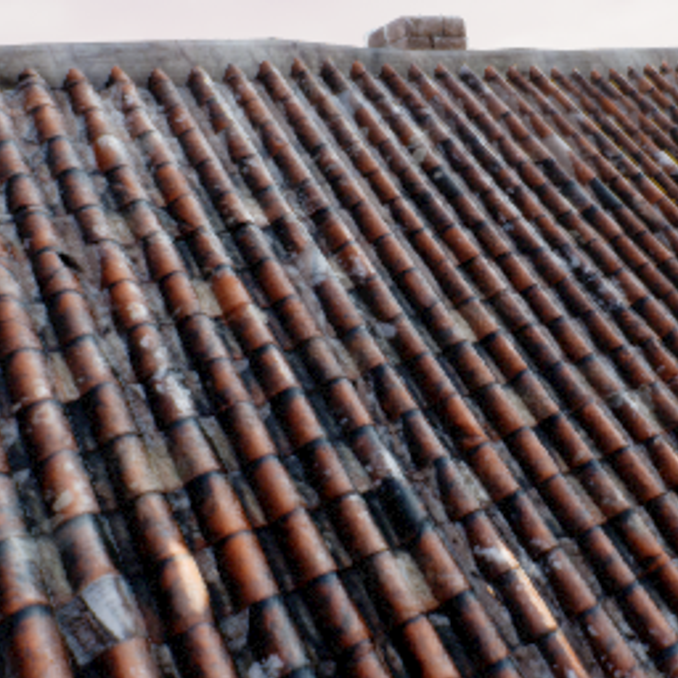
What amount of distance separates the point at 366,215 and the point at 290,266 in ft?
1.56

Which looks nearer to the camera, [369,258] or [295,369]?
[295,369]

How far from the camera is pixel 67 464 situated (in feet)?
8.89

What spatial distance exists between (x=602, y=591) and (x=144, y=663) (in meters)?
1.44

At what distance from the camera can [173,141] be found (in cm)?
394

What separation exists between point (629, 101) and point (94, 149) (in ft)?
11.3

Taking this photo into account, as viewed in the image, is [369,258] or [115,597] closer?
[115,597]

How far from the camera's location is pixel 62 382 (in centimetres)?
296

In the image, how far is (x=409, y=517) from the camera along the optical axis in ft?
9.28

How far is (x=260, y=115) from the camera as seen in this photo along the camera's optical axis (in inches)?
163

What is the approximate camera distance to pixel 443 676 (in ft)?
8.16

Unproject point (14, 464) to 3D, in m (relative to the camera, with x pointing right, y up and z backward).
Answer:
(-0.92, -0.35, -2.75)

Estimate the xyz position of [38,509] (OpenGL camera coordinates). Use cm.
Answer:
(-83, -47, -266)

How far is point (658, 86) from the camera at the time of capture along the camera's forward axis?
5.67 meters

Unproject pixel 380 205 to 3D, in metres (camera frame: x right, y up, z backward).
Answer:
(0.21, 0.64, -3.95)

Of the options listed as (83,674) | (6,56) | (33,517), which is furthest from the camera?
(6,56)

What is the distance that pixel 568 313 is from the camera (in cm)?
375

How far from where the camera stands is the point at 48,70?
400 centimetres

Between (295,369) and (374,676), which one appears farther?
(295,369)

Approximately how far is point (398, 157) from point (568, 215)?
0.92 meters

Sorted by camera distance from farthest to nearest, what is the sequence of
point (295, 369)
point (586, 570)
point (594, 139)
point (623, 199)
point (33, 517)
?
point (594, 139), point (623, 199), point (295, 369), point (586, 570), point (33, 517)

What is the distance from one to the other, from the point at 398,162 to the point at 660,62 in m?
2.95

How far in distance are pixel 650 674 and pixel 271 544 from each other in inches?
49.7
